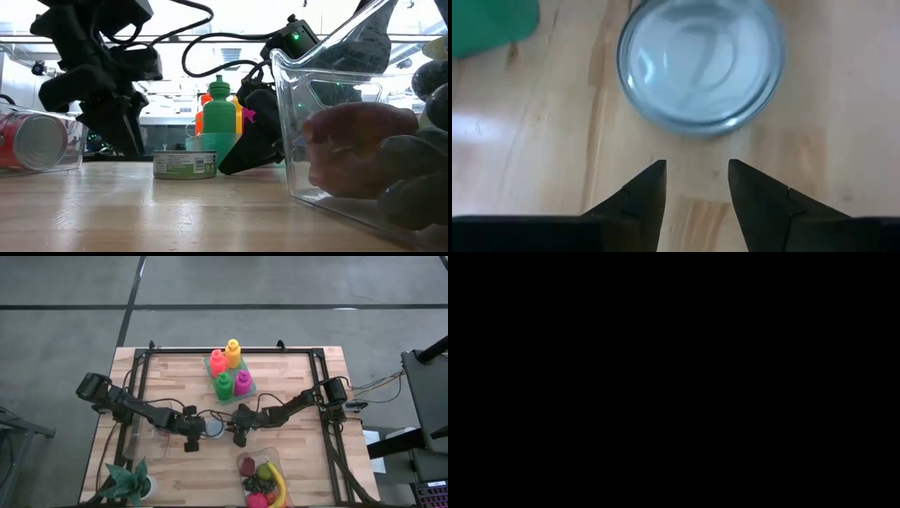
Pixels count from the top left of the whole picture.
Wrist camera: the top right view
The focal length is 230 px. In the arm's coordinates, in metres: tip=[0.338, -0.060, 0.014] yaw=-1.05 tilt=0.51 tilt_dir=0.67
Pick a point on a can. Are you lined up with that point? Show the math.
Can: at (698, 66)
Where the gripper would land: (698, 167)
Gap right in the image ≈ 0.000 m
Gap up in the image ≈ 0.053 m
Image right, in the arm's axes = (cos(yaw), sin(yaw)) = (cos(-1.05), sin(-1.05)) = (0.498, -0.867)
Image up, in the arm's axes = (-sin(yaw), cos(yaw)) = (0.867, 0.498)
Move = gap right × image right + gap up × image up = 0.000 × (0.498, -0.867) + 0.053 × (0.867, 0.498) = (0.046, 0.026) m
Goal = tip + move = (0.338, -0.060) + (0.046, 0.026) = (0.384, -0.034) m
Length of the move = √(0.046² + 0.026²) = 0.053 m
Lined up (within 0.02 m)? 0.053 ≥ 0.02, so no
